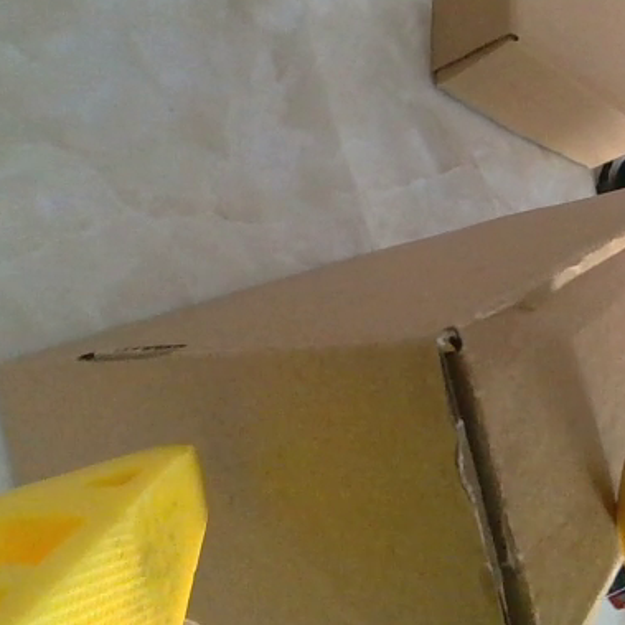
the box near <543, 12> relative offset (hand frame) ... right 2 in, up 1 in, forward 10 in
